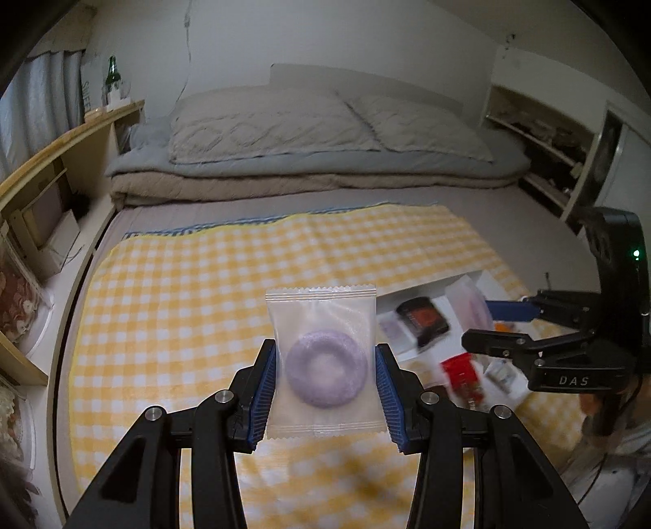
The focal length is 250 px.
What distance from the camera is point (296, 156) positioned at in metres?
0.689

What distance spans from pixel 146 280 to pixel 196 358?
18.9 cm

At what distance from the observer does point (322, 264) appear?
478 mm

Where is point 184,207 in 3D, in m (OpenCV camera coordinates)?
(-0.378, -0.197, 0.588)

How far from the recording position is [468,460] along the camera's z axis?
0.221 m

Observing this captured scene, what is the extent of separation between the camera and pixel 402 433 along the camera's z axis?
2.62 inches

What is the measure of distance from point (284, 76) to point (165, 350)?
42.36 inches

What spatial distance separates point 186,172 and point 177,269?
326 millimetres

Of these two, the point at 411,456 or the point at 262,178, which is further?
the point at 262,178

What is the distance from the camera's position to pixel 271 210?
63.8 cm

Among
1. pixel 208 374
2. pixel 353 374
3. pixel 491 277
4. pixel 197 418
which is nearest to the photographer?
pixel 197 418

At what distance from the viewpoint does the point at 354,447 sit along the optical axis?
25.5 cm

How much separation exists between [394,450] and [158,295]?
0.425m

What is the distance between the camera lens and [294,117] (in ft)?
2.331

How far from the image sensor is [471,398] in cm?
30.4

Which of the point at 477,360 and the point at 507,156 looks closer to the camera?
the point at 477,360

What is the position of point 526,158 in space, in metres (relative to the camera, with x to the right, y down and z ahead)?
(1.122, -0.675, 0.943)
